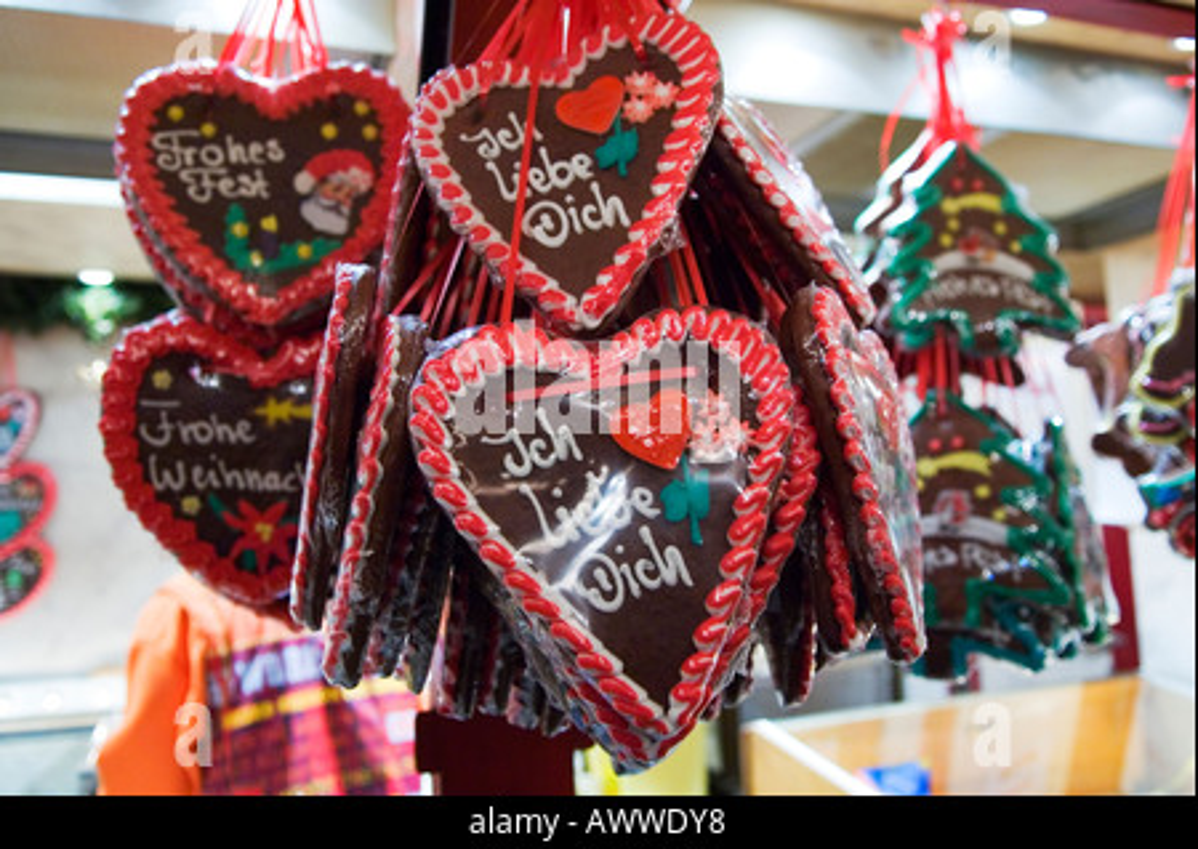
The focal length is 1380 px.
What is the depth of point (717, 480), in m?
0.50
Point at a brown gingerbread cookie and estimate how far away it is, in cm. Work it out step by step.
Pixel: (863, 456)
Edges: (818, 288), (914, 658)
Size in pixels = √((914 - 818)² + (658 - 288)²) = 382 px
Real size ≈ 14.5 cm
Depth = focal length · real size / size in pixels = 1380 · 14.5 / 382 = 52.4 cm
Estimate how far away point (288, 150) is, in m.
0.71
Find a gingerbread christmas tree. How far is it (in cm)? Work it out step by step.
Pixel: (975, 262)
Edges: (930, 161), (1015, 349)
Size in pixels = √((1015 - 930)² + (349 - 161)²) = 206 px
Real size ≈ 14.0 cm
Depth = focal length · real size / size in pixels = 1380 · 14.0 / 206 = 93.8 cm
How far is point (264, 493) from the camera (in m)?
0.72
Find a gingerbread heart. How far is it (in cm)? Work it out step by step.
Pixel: (613, 501)
Edges: (571, 341), (677, 735)
Size in pixels = √((677 - 571)² + (735 - 341)²) = 408 px
Real size ≈ 14.8 cm
Depth = focal length · real size / size in pixels = 1380 · 14.8 / 408 = 50.1 cm
